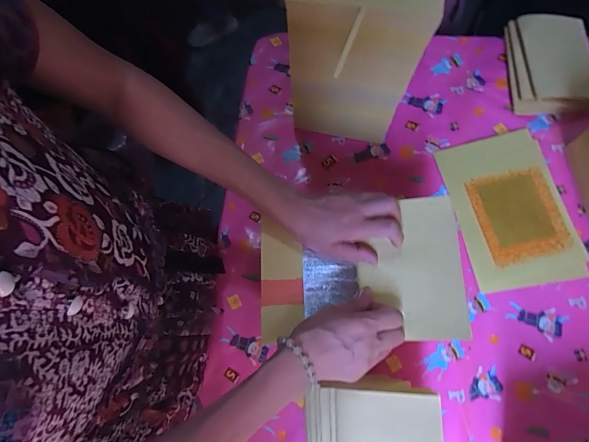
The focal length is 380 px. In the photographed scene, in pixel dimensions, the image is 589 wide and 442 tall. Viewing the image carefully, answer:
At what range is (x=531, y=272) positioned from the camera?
1.857 feet

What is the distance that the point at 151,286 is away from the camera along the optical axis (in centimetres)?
32.1

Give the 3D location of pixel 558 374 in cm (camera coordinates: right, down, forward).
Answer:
(36.9, 21.4, 52.6)

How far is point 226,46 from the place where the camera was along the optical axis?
1658 mm

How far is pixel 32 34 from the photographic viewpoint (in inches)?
10.75

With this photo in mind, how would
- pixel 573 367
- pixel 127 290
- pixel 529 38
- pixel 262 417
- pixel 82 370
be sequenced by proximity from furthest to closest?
pixel 529 38 → pixel 573 367 → pixel 262 417 → pixel 127 290 → pixel 82 370

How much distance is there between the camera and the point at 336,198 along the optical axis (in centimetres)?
43.6

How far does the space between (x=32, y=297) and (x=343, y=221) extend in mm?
287

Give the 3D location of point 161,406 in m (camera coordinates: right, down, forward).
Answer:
(-0.155, 0.218, 0.451)

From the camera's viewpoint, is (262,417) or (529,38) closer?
(262,417)

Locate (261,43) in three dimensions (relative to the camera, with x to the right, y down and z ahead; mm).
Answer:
(-62, -341, 732)

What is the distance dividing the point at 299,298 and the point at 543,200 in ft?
1.40

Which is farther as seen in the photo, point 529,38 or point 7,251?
point 529,38

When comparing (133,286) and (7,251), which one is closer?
(7,251)

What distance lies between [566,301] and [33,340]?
2.097ft

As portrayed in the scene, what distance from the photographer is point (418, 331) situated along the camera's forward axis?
42.2 cm

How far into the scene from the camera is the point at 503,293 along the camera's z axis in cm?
56.5

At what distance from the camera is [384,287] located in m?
0.44

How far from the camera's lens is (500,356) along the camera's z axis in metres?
0.54

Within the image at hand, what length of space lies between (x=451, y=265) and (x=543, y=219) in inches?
10.17

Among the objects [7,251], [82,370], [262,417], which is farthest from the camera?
[262,417]

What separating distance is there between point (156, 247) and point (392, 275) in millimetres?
263

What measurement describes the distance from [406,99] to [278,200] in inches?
14.59
